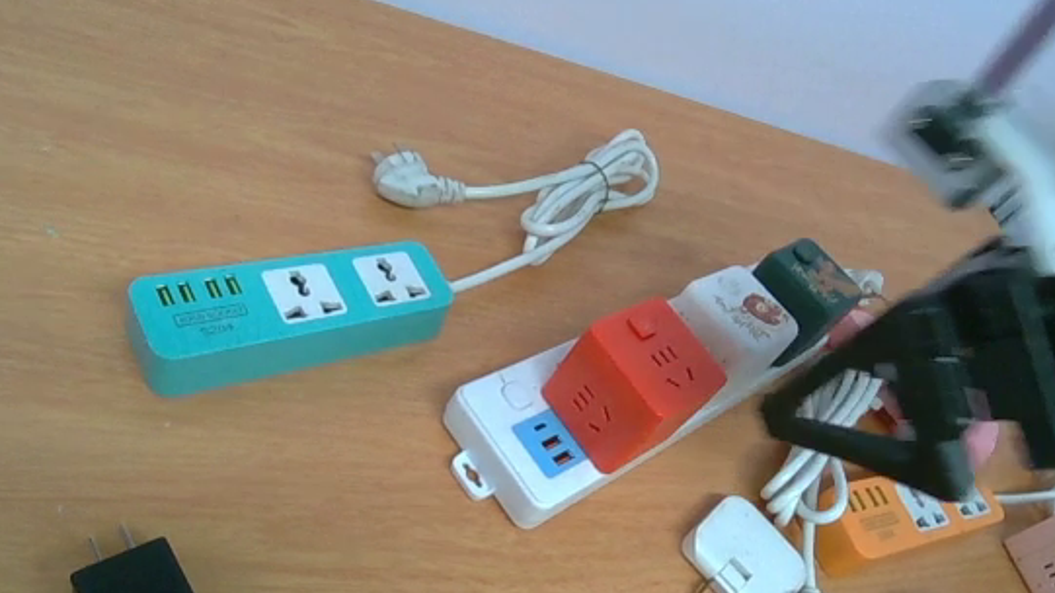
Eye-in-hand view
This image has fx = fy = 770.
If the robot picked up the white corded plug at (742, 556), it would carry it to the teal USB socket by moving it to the left in the frame.
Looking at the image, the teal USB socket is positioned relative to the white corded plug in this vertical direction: up.
